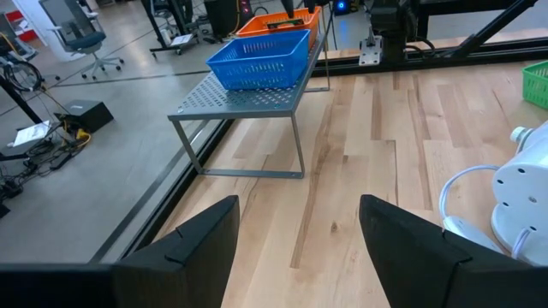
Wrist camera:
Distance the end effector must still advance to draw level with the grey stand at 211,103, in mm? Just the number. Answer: 360
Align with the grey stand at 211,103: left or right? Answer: left
